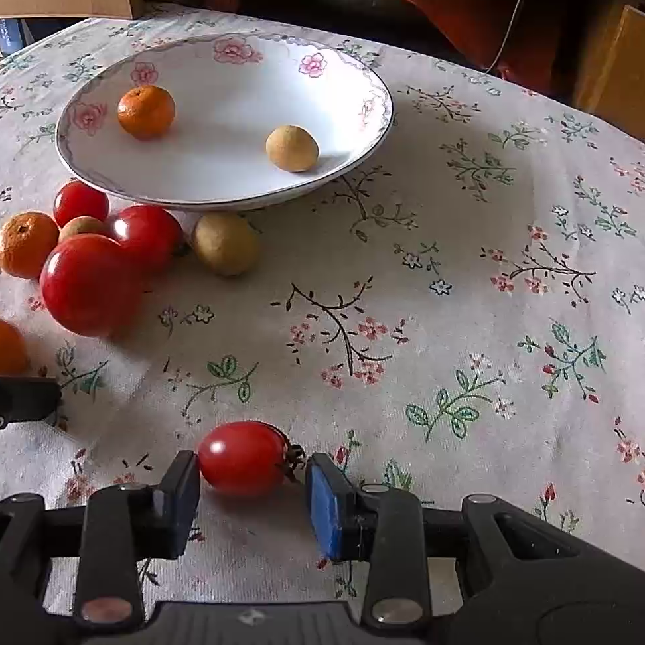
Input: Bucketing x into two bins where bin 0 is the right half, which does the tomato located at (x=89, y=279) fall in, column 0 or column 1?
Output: column 1
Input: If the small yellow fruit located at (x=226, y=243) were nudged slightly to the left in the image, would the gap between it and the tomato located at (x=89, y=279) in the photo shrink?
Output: yes
